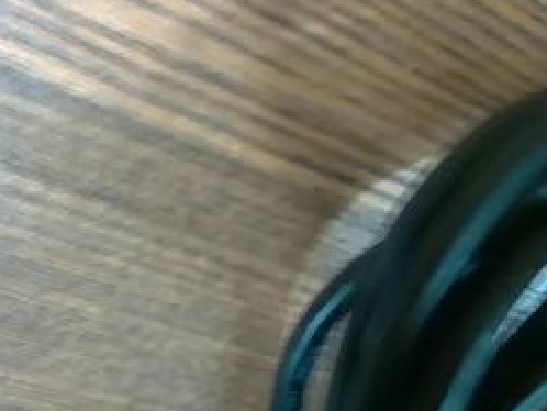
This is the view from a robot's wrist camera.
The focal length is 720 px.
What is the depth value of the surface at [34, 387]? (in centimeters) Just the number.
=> 12.1
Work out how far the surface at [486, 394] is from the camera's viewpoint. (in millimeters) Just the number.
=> 86
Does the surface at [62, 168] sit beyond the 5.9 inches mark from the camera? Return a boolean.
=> false
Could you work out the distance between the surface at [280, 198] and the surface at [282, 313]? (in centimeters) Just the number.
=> 2.1
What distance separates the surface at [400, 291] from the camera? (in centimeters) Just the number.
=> 8.9
